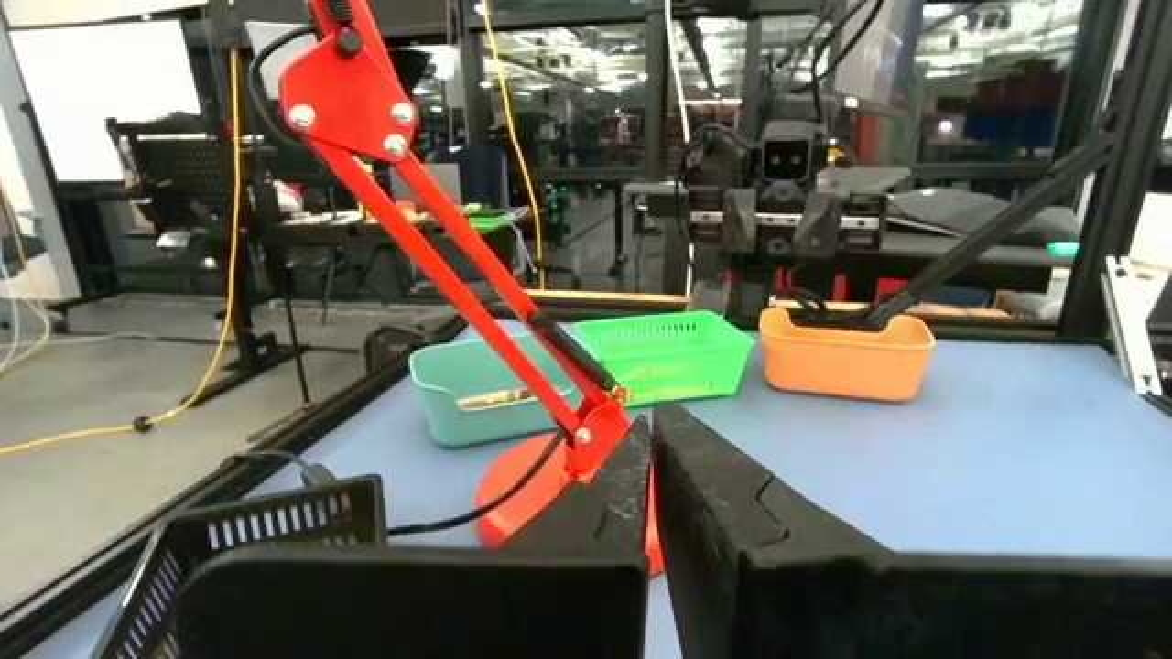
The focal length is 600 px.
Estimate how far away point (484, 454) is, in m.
0.470
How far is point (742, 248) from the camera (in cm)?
55.0
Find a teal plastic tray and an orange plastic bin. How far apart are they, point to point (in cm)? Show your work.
Teal plastic tray: pixel (458, 368), depth ≈ 55.5 cm
Orange plastic bin: pixel (835, 363), depth ≈ 54.4 cm
Difference across the image ≈ 34.9 cm
Depth difference = 55.5 − 54.4 = 1.1 cm
Distance = √(difference across the image² + depth difference²) = √(34.9² + 1.1²) = 34.9 cm
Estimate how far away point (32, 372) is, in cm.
276.1
